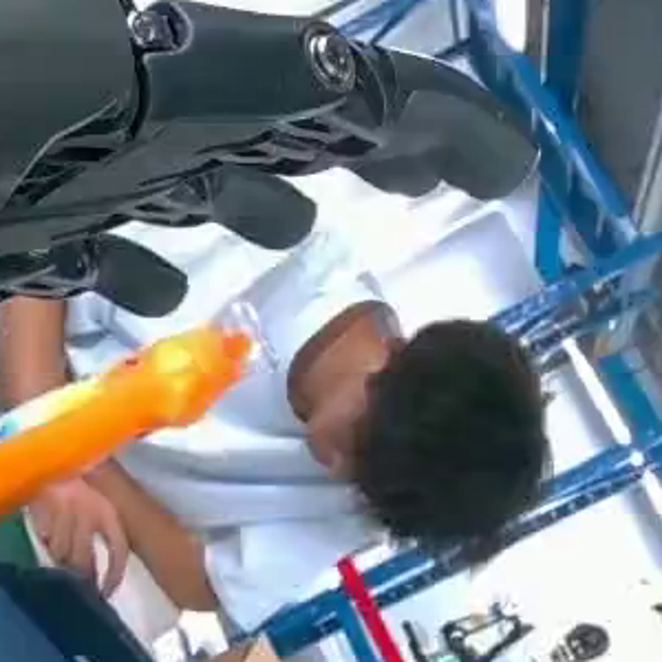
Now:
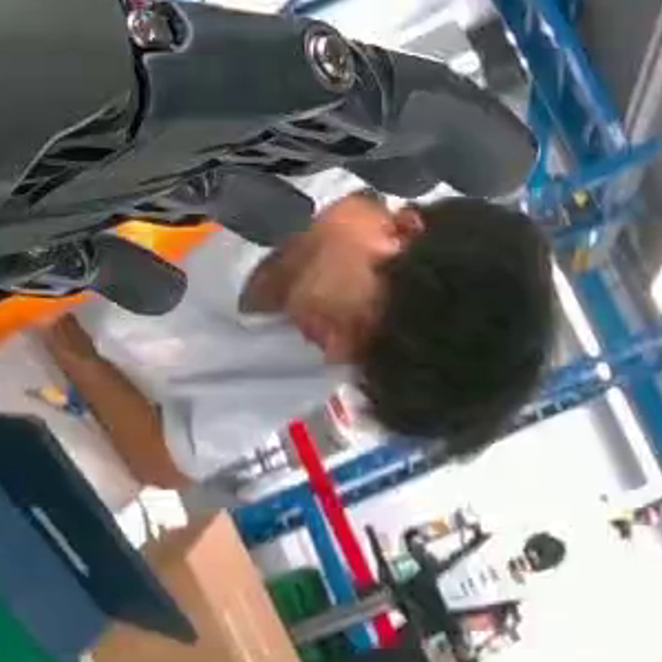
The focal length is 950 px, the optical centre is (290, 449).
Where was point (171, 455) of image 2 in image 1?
[208, 578]
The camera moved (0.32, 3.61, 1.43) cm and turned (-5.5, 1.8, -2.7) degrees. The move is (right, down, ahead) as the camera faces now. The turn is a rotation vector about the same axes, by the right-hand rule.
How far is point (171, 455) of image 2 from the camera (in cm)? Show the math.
Match in image 1: (208, 578)
Lens distortion: small
Corrected for the turn = (208, 578) rotated by (5.5, -1.8, 2.7) degrees = (175, 482)
Parallax in y = 482 - 455 = 27 px
Pixels from centre = 482 - 449 = 33 px
Depth = (focal length * move down - pixels from centre * move ahead) / parallax = (950 * 3.61 - 33 * 1.43) / 27 = (3429.5 - 47.19) / 27 = 3382.31 / 27 = 125.3 cm
